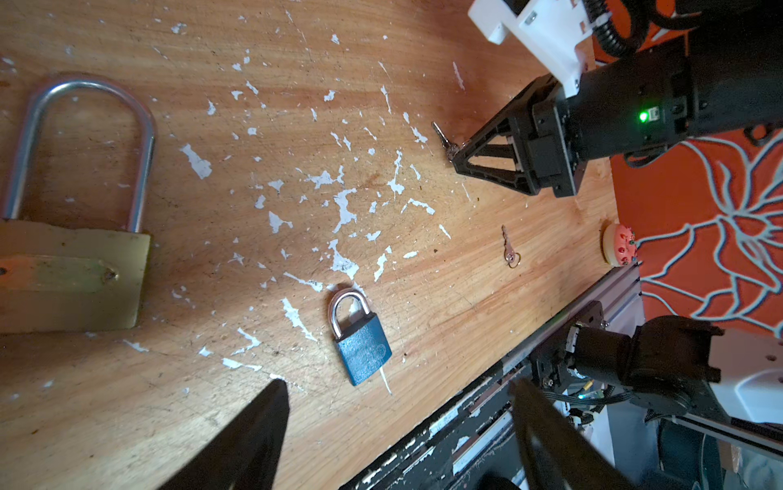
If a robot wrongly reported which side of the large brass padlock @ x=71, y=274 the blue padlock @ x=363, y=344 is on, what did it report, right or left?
Left
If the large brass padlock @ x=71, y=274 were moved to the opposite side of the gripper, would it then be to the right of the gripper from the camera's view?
Yes
